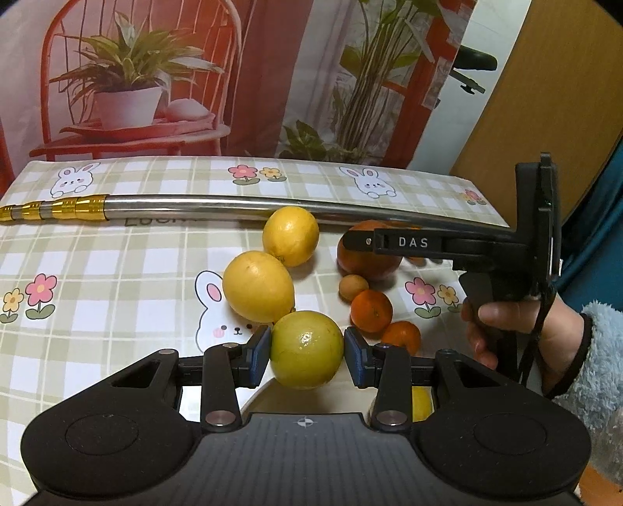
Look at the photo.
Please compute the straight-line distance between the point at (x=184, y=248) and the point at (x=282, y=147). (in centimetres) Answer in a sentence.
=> distance from the point at (x=184, y=248) to the point at (x=282, y=147) is roughly 44.4 centimetres
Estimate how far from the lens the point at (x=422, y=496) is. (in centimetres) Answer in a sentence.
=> The estimated depth of the point at (x=422, y=496) from the camera is 3.6 centimetres.
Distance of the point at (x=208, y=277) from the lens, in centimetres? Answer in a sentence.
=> From where the picture was taken, the point at (x=208, y=277) is about 26.6 centimetres away.
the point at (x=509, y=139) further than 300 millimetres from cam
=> yes
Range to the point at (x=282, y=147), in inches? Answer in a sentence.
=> The camera is separated from the point at (x=282, y=147) by 25.1 inches.
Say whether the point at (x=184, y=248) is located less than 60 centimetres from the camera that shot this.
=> yes
